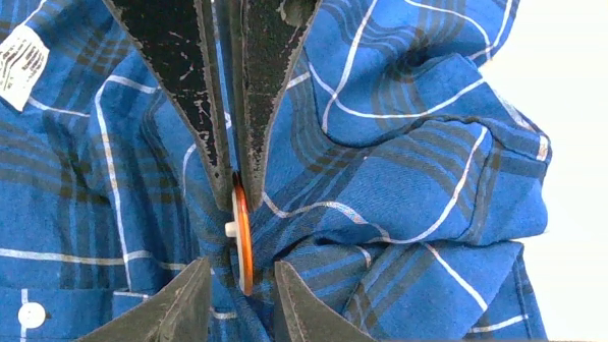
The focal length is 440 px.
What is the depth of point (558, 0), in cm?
41.0
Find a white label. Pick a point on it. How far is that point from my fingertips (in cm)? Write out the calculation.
Where the fingertips would meet: pixel (239, 273), depth ≈ 14.9 cm
White label: pixel (12, 71), depth ≈ 25.0 cm
Ahead = object depth - fingertip depth = 25.0 - 14.9 = 10.1 cm
Right of the fingertips ≈ -13.3 cm
Down from the fingertips ≈ -10.2 cm
Distance = sqrt(ahead^2 + right^2 + down^2) = sqrt(10.1^2 + (-13.3)^2 + (-10.2)^2) = 19.6 cm
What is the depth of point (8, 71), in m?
0.249
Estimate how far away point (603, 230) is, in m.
0.335
